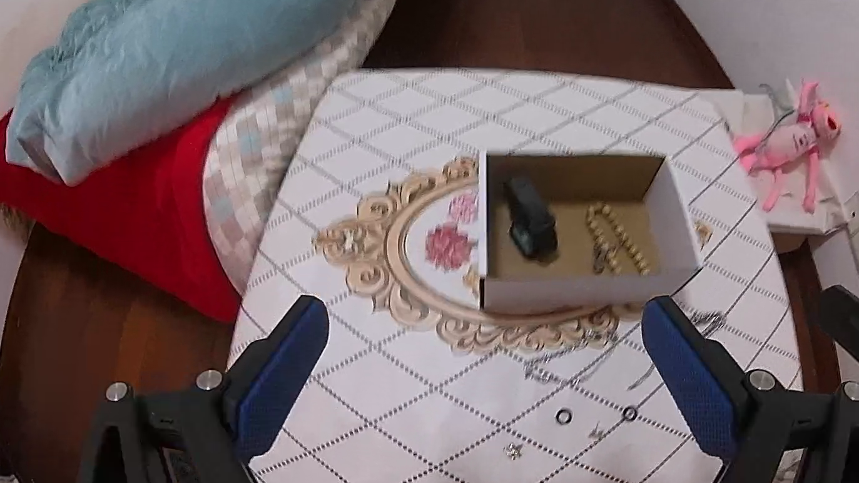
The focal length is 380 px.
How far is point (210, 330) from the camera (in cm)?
68.6
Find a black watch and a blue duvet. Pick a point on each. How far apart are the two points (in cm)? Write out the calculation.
Black watch: pixel (530, 226), depth ≈ 31.3 cm
Blue duvet: pixel (229, 11), depth ≈ 37.3 cm
Gap across the image ≈ 44.5 cm
Depth gap = 37.3 - 31.3 = 6.0 cm
Straight-line distance = sqrt(gap across the image^2 + depth gap^2) = sqrt(44.5^2 + 6.0^2) = 44.9 cm
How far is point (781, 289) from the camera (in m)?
0.309
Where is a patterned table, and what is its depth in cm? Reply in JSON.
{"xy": [416, 387], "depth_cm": 27.1}
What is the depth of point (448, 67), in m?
1.219
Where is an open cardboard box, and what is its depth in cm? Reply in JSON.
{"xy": [574, 293], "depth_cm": 28.4}
